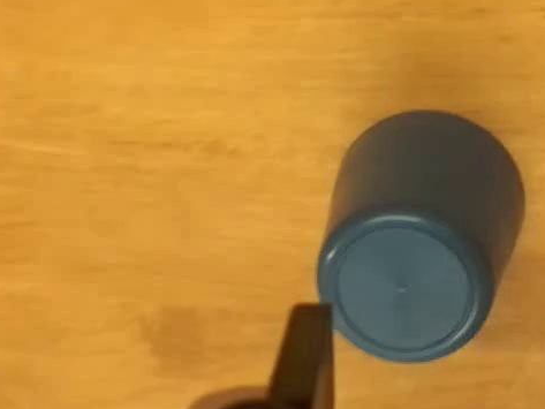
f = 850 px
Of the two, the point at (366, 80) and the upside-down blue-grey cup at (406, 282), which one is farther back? point at (366, 80)
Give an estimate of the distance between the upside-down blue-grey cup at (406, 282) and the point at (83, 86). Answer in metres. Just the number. 0.174
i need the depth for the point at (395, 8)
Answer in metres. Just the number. 0.320
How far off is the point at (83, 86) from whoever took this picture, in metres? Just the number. 0.370
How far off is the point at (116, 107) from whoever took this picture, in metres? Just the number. 0.370
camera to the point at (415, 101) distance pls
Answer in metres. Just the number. 0.331
